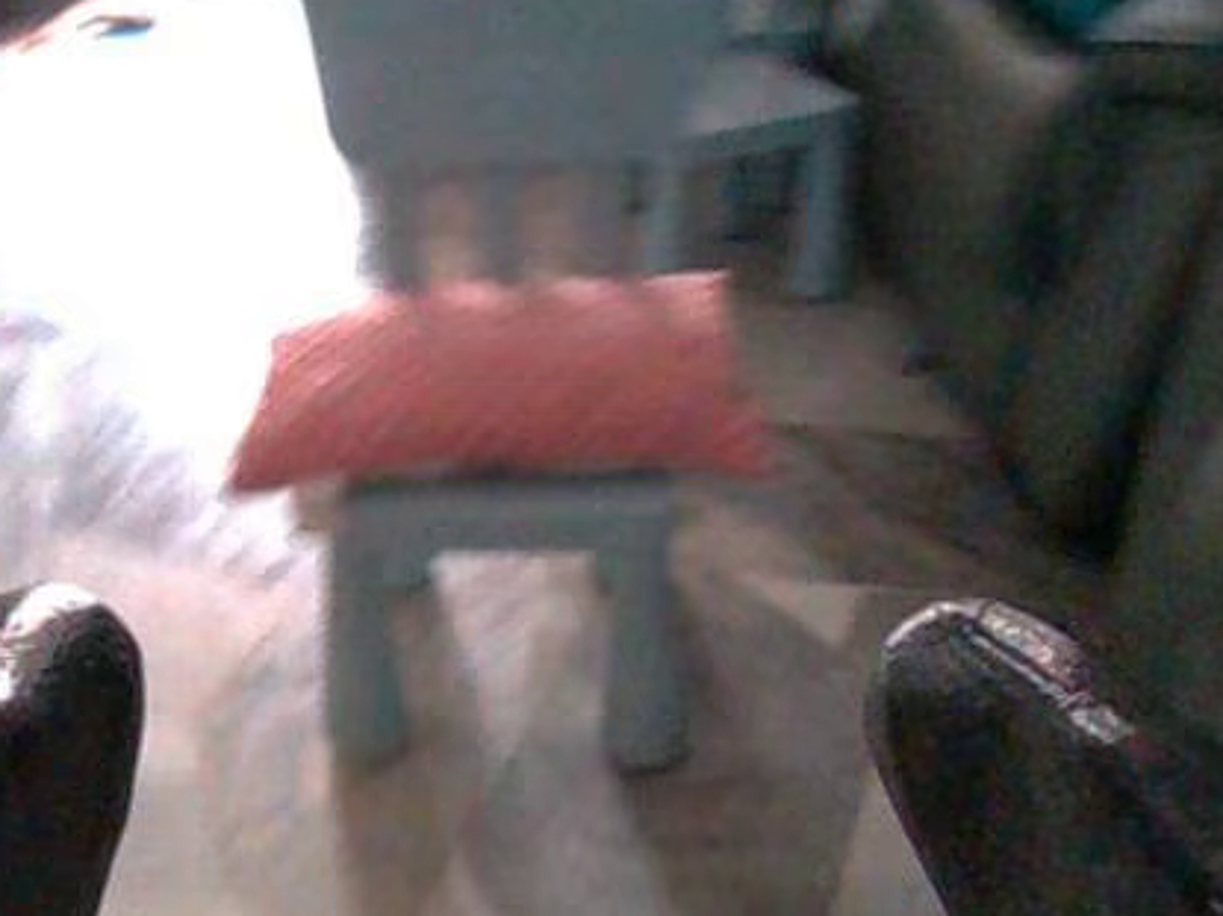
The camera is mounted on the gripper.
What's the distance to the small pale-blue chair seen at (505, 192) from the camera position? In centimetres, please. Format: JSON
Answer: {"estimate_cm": 111.0}
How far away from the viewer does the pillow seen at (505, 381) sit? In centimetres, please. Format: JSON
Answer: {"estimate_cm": 97.7}
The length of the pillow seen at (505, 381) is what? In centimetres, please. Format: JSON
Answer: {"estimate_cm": 39.5}
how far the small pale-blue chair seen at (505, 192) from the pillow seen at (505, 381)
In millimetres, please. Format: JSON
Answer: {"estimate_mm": 236}
